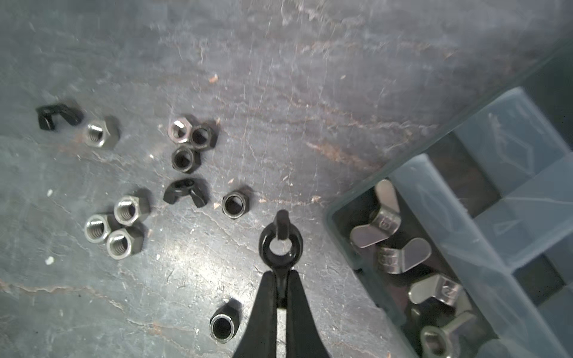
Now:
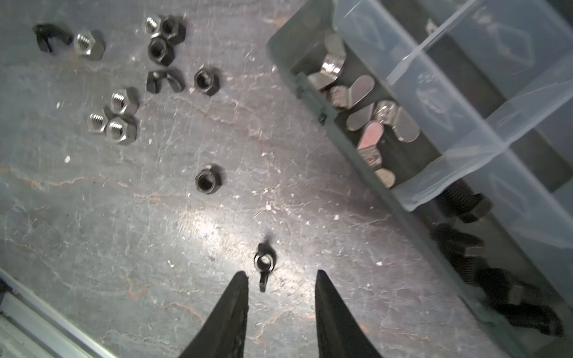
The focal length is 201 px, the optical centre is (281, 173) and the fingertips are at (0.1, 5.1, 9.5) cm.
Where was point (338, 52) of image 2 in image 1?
[391, 204]
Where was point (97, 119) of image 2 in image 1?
[97, 225]
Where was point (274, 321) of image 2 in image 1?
out of view
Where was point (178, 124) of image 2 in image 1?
[195, 243]
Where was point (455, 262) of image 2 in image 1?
out of view
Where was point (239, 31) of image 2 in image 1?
[279, 150]
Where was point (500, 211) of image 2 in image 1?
out of view
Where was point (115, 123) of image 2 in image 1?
[120, 235]
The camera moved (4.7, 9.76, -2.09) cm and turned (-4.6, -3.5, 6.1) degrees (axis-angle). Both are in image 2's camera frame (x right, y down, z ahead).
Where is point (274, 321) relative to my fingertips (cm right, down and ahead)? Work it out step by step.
Match in image 1: out of view, so can't triangulate
Estimated depth ~ 19.3 cm
Right of the camera ~ -0.7 cm
Down from the camera ~ 13.3 cm
From the fingertips = (right, down, depth) - fingertips = (-0.7, 13.3, 19.3) - (0.1, 5.1, 9.5) = (-0.8, 8.2, 9.8) cm
Between the fingers? no
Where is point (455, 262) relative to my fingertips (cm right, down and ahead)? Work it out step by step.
Match in image 1: out of view, so can't triangulate
Estimated depth ~ 16.0 cm
Right of the camera ~ 13.9 cm
Down from the camera ~ 6.7 cm
From the fingertips = (right, down, depth) - fingertips = (13.9, 6.7, 16.0) - (0.1, 5.1, 9.5) = (13.8, 1.6, 6.5) cm
Between the fingers? no
